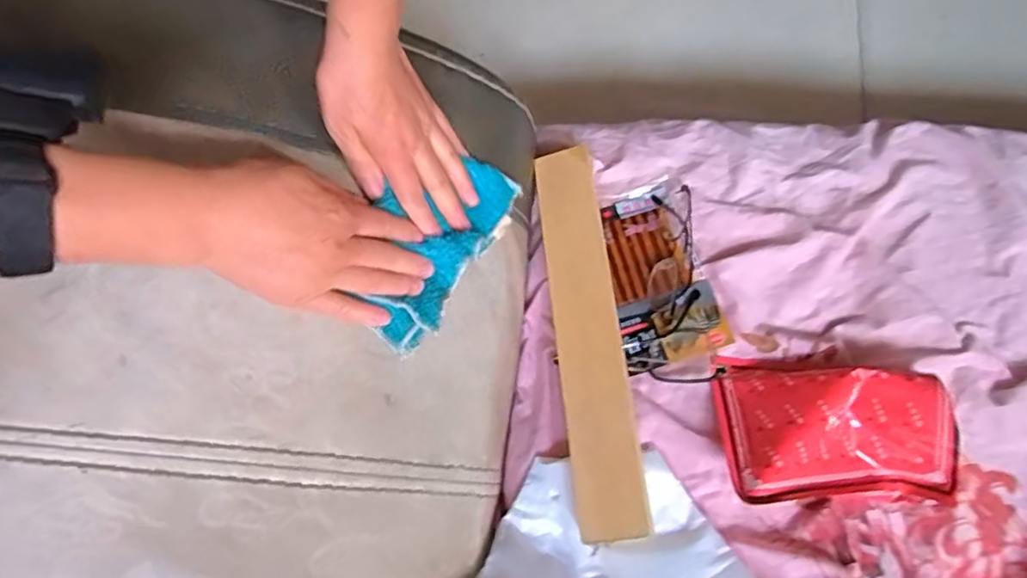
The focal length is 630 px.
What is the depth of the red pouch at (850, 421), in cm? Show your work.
Endpoints: (719, 430), (957, 430)
Real span ~ 18.1 cm
Span in the image = 957 - 719 = 238 px
Distance from the camera = focal length * real span / span in the image = 630 * 18.1 / 238 = 47.9 cm
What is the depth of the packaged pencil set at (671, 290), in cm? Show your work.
Endpoints: (634, 190), (682, 360)
Real span ~ 15.6 cm
Span in the image = sqrt((682 - 634)**2 + (360 - 190)**2) = 177 px
Distance from the camera = focal length * real span / span in the image = 630 * 15.6 / 177 = 55.5 cm
